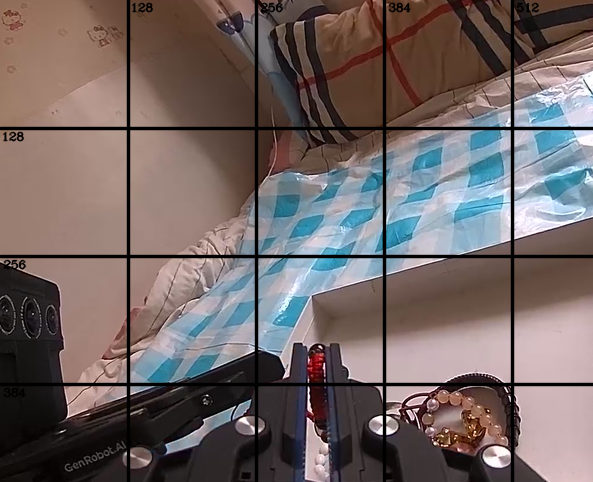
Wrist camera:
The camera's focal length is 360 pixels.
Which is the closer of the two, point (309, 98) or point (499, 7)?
Point (499, 7).
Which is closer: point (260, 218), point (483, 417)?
Point (483, 417).
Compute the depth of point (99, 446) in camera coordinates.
About 0.094 m.
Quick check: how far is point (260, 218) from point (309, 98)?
About 0.390 m.
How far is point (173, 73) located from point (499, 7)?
About 1.006 m.
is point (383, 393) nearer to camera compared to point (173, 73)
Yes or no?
Yes.
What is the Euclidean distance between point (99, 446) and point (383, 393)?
About 0.211 m.
